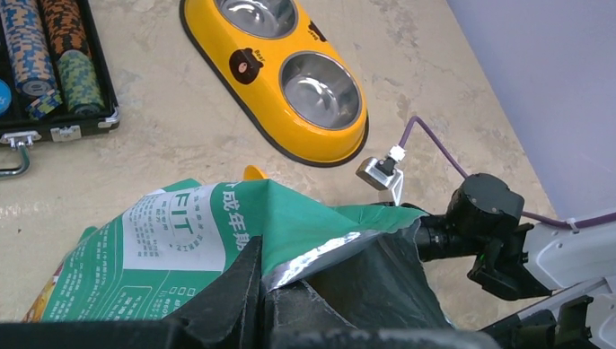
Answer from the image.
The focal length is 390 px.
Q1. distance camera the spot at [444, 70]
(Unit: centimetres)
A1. 82.6 cm

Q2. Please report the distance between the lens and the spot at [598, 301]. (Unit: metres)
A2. 0.486 m

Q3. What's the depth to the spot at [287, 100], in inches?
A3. 21.4 in

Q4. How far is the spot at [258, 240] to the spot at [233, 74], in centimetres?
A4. 45.8 cm

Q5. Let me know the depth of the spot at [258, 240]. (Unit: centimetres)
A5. 13.8 cm

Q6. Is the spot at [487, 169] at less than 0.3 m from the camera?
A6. no

